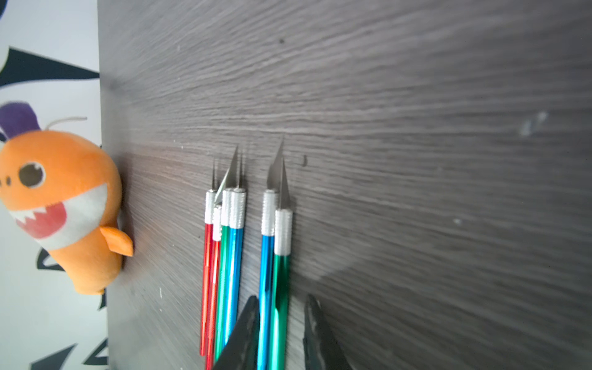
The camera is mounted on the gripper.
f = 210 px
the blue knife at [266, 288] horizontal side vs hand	left
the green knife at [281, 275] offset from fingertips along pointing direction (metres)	0.008
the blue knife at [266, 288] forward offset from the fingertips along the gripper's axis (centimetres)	0.7
